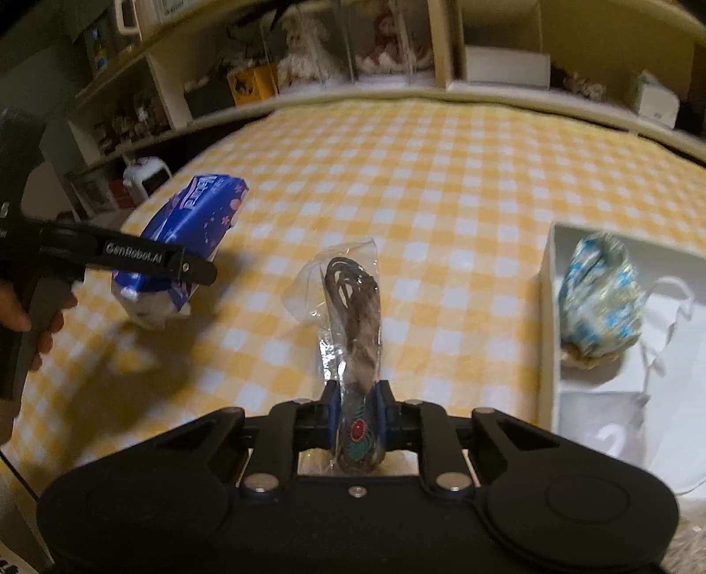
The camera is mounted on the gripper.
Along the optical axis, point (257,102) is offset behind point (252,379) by 416 mm.
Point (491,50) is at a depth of 425 mm.
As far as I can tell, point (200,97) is 660 mm from the camera.
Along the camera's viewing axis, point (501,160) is 337 mm out.
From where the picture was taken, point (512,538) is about 41 mm away.
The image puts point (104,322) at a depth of 274 mm.
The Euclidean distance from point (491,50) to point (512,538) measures 668 mm.
